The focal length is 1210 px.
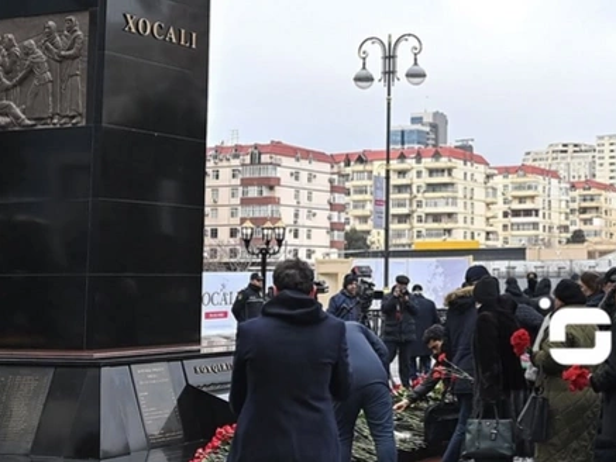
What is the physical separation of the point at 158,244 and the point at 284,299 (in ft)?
23.8

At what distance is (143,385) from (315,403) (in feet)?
21.7

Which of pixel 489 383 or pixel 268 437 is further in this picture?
pixel 489 383

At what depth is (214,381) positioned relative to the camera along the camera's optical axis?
12.8m

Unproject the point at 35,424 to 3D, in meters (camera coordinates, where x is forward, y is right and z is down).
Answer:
(11.78, -2.46, 1.77)

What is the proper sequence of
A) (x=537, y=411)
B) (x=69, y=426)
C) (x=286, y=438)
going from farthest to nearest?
1. (x=69, y=426)
2. (x=537, y=411)
3. (x=286, y=438)

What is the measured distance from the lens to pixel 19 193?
12578mm

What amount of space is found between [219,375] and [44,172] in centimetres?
273

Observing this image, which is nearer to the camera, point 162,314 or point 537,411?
point 537,411

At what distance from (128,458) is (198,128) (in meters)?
3.79

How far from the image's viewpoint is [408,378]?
1981 centimetres

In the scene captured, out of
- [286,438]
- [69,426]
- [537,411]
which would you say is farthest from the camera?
[69,426]

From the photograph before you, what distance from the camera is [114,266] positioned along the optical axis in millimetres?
12379

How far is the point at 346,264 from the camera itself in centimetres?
7715

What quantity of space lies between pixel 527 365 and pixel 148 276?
13.8ft

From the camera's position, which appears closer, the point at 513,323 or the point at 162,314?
the point at 513,323

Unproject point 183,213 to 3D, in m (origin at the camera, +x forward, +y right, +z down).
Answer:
(13.21, -1.29, -0.20)

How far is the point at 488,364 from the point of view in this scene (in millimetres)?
10474

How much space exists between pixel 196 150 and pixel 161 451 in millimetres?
3414

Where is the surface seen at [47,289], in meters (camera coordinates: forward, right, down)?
(12.34, -2.50, 0.55)

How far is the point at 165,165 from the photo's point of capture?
511 inches

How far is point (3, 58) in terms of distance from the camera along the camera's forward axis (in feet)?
42.0

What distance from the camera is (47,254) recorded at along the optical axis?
12.4 m
